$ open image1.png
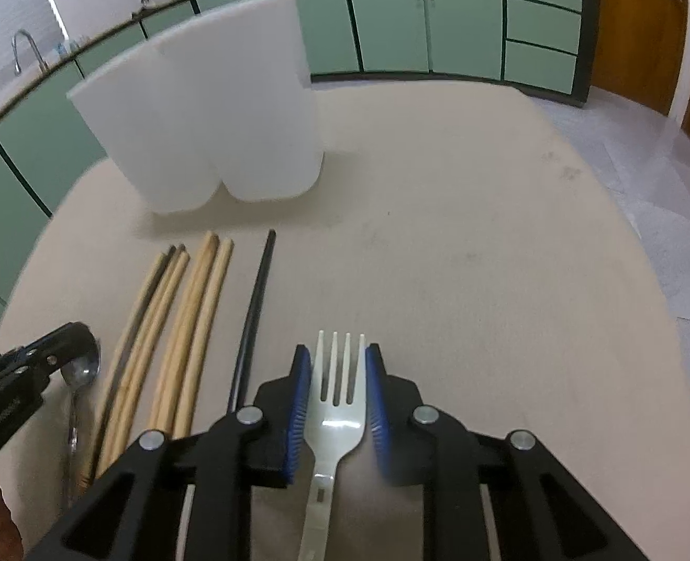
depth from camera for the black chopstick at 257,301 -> 152 millimetres or so.
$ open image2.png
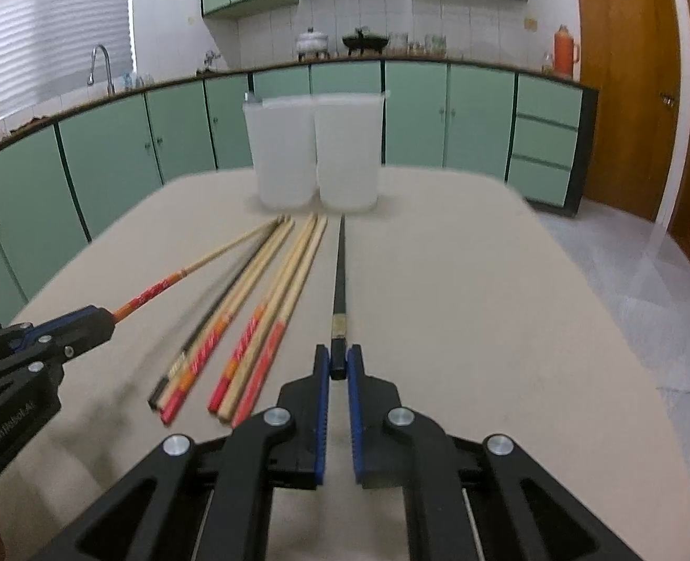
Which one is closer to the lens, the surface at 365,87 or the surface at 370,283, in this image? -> The surface at 370,283, by the look of it.
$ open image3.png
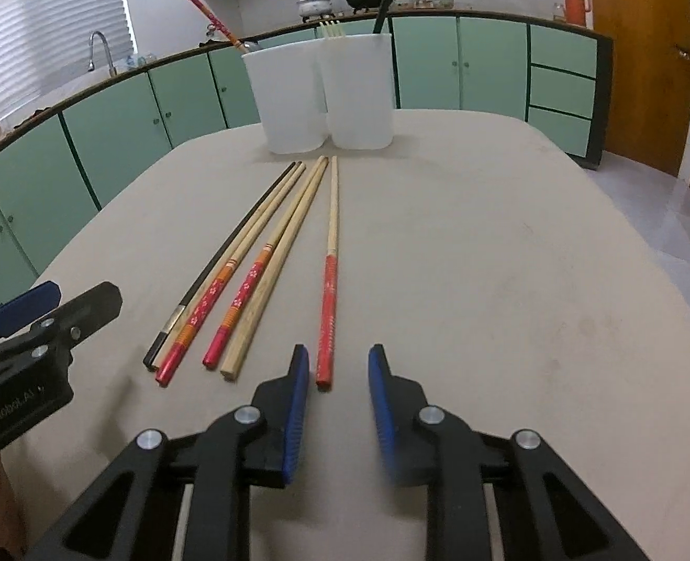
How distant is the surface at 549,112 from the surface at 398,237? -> My estimate is 1685 millimetres.
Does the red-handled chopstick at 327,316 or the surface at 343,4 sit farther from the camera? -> The surface at 343,4 is farther.
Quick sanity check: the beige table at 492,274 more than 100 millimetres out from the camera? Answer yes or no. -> Yes
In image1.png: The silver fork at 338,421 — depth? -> About 111 millimetres from the camera.
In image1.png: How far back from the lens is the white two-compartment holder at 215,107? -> Approximately 138 millimetres.
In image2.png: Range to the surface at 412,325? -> The surface at 412,325 sits about 201 millimetres away.
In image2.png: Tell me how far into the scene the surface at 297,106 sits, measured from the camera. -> 286 millimetres, roughly.
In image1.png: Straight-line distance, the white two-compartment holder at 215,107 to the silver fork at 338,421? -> Close to 157 millimetres.
